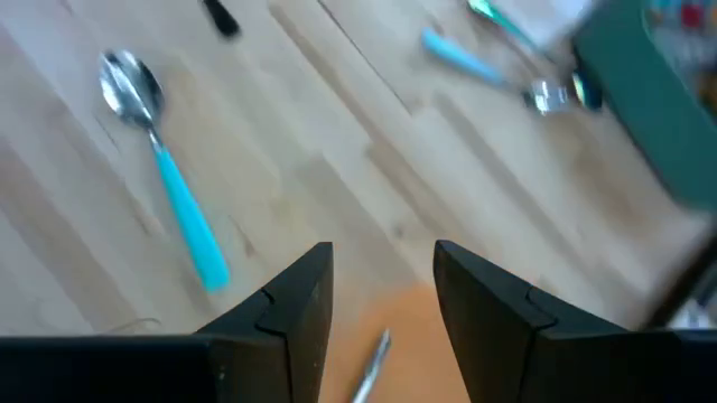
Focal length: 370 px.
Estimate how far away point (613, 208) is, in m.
0.34
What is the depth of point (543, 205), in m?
0.33
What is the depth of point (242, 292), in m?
0.27
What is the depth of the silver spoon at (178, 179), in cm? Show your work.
Actual size ~ 18.9 cm
Edge pixels: (110, 51), (229, 274)
Size in the image = sqrt((229 - 110)**2 + (274 - 51)**2) = 253 px
Distance from the camera = focal length * actual size / size in the image = 370 * 18.9 / 253 = 27.6 cm
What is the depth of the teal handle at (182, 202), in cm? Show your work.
Actual size ~ 11.9 cm
Edge pixels: (156, 143), (220, 287)
Size in the image = sqrt((220 - 156)**2 + (287 - 143)**2) = 158 px
Distance from the camera = focal length * actual size / size in the image = 370 * 11.9 / 158 = 27.9 cm
